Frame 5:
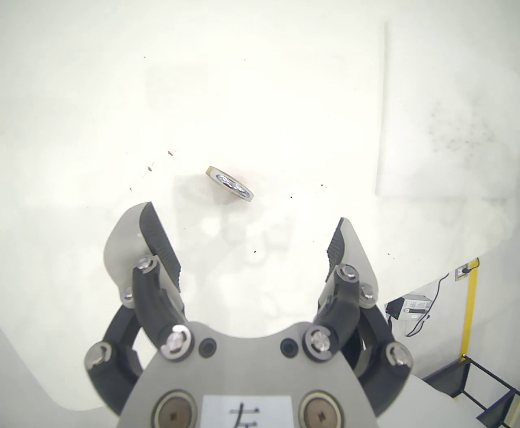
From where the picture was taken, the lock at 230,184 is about 5.2 inches away.
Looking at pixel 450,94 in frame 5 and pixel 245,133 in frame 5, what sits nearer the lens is pixel 245,133 in frame 5.
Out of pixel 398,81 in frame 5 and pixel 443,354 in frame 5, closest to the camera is pixel 398,81 in frame 5.
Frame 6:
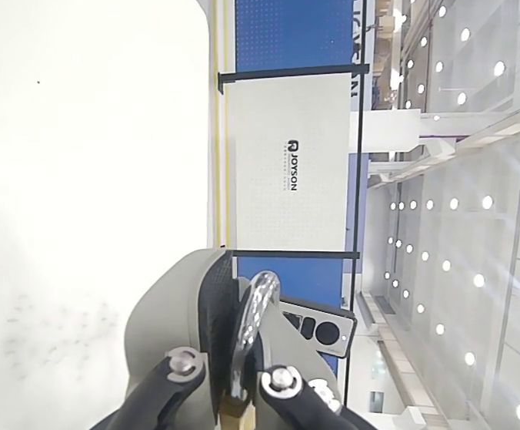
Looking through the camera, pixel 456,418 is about 230.0 inches away.
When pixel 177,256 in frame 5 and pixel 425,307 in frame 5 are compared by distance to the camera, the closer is pixel 177,256 in frame 5.
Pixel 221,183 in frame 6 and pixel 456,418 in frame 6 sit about 231.8 inches from each other.
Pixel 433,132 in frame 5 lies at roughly 8.9 inches from the camera.
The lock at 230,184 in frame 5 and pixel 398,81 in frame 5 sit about 9.2 inches from each other.
